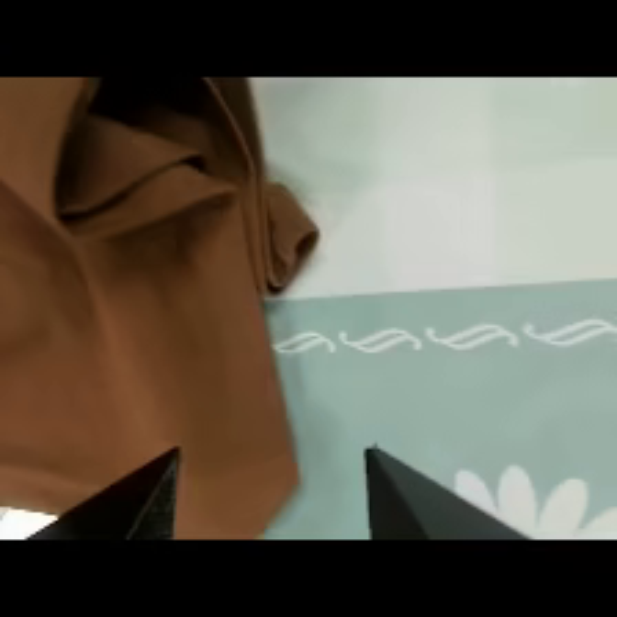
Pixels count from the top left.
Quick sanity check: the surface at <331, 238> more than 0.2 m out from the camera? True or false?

true

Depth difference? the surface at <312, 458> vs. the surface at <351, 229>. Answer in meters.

0.038 m

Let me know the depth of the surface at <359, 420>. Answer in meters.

0.266 m

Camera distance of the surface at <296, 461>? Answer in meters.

0.284 m

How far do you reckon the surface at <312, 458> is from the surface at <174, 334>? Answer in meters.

0.082 m

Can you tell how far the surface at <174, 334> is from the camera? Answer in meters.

0.270 m

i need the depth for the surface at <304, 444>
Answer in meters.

0.280 m

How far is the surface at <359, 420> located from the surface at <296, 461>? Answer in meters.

0.037 m

